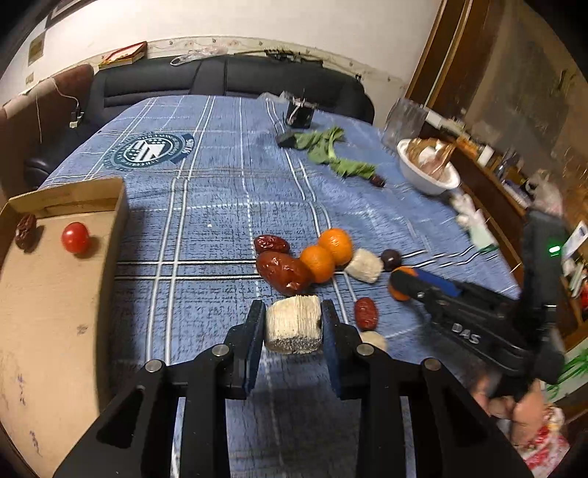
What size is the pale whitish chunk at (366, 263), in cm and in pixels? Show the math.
Actual size ≈ 2.8 cm
Endpoints: (357, 279), (373, 253)
Size in the image = sqrt((373 - 357)^2 + (279 - 253)^2) = 31 px
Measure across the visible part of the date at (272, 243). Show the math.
Actual size ≈ 3.0 cm
Endpoints: (254, 243), (288, 243)
Size in the image = 288 - 254 = 34 px
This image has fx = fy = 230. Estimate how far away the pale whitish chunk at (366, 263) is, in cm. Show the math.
Distance = focal length * actual size / size in the image = 230 * 2.8 / 31 = 20.8 cm
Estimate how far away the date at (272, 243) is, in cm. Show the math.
Distance = focal length * actual size / size in the image = 230 * 3.0 / 34 = 20.3 cm
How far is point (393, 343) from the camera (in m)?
0.174
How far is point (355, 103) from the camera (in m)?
1.082
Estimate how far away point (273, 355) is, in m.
0.149
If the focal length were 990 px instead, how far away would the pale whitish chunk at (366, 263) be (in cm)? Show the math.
Distance = focal length * actual size / size in the image = 990 * 2.8 / 31 = 89.4 cm
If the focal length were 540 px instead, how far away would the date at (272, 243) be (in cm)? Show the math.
Distance = focal length * actual size / size in the image = 540 * 3.0 / 34 = 47.6 cm
